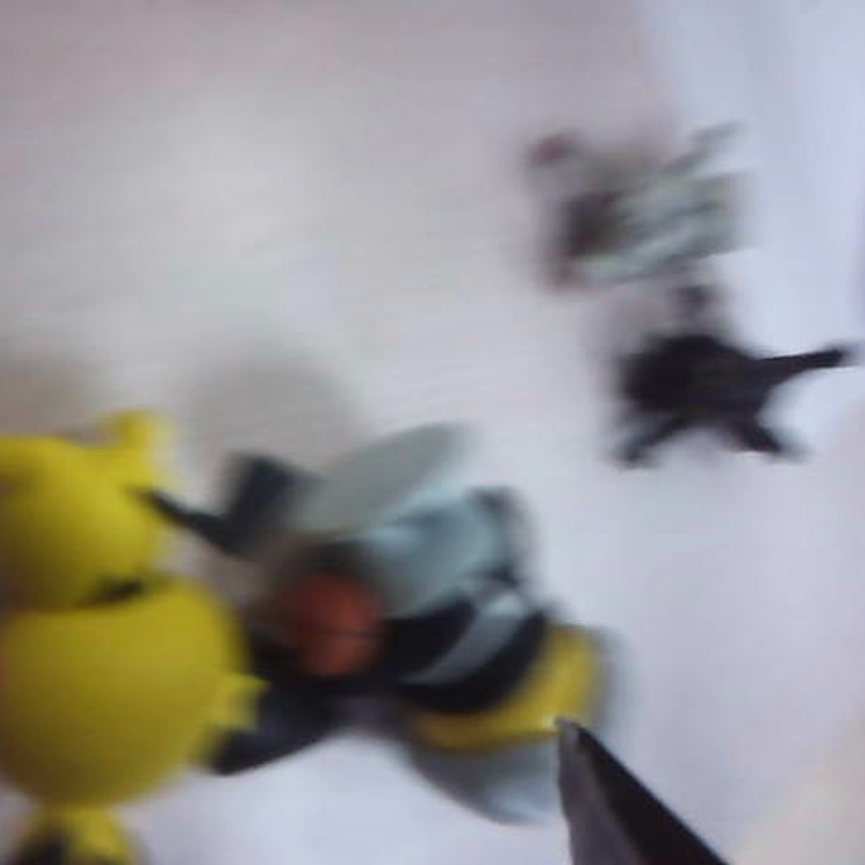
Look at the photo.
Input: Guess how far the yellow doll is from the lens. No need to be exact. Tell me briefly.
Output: 93 millimetres.
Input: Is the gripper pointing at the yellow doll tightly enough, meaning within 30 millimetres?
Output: Yes
